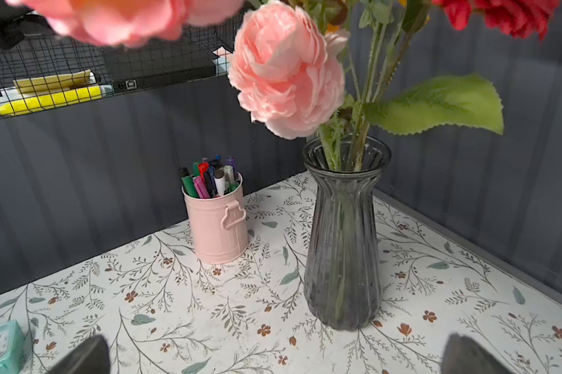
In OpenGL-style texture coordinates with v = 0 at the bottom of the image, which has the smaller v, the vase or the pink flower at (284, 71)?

the vase

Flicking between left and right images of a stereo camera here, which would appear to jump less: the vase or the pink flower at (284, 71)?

the vase

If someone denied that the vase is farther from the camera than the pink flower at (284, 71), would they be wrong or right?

wrong

